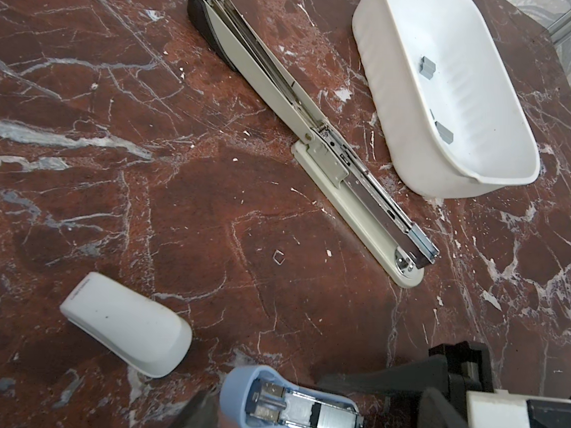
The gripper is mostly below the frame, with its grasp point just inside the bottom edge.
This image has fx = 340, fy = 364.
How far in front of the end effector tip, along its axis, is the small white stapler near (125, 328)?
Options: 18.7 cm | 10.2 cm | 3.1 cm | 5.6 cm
5.6 cm
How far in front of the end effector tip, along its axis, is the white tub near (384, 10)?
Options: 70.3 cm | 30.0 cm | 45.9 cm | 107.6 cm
30.0 cm
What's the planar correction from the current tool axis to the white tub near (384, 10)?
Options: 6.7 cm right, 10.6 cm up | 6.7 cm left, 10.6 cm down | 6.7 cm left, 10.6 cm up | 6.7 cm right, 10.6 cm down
6.7 cm right, 10.6 cm up
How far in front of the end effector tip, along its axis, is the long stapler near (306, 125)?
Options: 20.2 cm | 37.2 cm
20.2 cm
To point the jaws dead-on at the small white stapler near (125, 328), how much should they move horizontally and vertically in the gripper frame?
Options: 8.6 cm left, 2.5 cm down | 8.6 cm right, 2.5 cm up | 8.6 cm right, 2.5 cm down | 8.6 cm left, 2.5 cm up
8.6 cm left, 2.5 cm down
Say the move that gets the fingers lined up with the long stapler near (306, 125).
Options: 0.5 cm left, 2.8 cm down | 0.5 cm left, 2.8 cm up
0.5 cm left, 2.8 cm up
